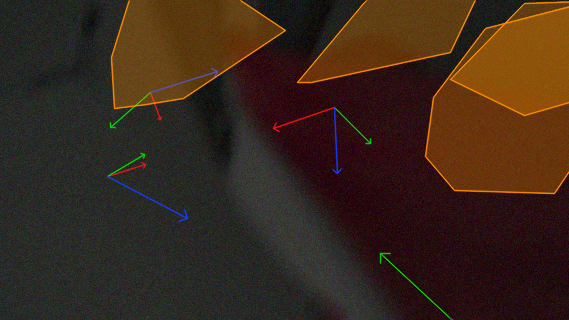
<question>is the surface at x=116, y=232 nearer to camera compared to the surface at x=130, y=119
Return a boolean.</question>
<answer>false</answer>
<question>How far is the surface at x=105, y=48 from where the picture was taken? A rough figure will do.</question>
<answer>0.48 m.</answer>
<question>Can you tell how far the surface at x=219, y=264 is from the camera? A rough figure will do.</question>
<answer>Roughly 0.77 m.</answer>
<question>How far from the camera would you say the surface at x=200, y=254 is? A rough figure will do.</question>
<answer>I'd say 0.77 m.</answer>
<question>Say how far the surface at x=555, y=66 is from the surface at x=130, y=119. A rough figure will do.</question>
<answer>Approximately 0.52 m.</answer>
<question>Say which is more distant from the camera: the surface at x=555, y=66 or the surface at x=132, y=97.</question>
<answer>The surface at x=132, y=97.</answer>
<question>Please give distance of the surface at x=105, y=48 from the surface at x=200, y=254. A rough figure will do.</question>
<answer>approx 0.48 m</answer>
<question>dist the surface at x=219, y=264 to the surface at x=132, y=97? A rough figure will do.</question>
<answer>The distance is about 0.44 m.</answer>
